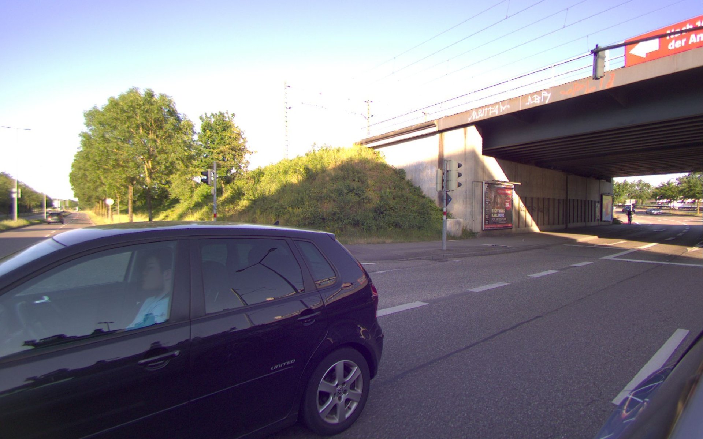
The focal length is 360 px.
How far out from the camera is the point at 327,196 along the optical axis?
20976 mm

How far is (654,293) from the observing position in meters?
7.01

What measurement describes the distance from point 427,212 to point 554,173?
531 inches

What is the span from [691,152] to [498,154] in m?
12.4

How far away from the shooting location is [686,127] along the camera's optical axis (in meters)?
17.2

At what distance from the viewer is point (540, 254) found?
13.7 metres

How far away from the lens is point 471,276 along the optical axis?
8.91m

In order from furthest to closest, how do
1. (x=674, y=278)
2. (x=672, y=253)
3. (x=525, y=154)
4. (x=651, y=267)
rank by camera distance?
(x=525, y=154) > (x=672, y=253) > (x=651, y=267) > (x=674, y=278)

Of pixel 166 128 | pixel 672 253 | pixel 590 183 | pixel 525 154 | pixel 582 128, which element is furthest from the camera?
pixel 590 183

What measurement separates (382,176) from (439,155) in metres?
3.82

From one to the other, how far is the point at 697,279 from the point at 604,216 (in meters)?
33.8

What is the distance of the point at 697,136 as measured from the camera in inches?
755

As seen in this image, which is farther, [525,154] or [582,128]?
[525,154]

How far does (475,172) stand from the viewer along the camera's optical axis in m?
20.3

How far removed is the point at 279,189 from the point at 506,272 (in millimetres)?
18361

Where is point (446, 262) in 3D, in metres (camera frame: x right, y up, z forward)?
(3.16, -1.45, 11.49)

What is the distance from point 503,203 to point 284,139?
81.6ft

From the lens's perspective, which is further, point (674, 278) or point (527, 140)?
point (527, 140)

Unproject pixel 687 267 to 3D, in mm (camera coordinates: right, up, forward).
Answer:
(9584, -1421, 10241)

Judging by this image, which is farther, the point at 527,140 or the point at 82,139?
the point at 82,139

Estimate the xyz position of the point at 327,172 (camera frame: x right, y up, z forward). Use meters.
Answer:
(-1.28, 2.78, 24.29)

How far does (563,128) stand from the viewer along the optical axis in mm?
18117

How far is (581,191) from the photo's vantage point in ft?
106
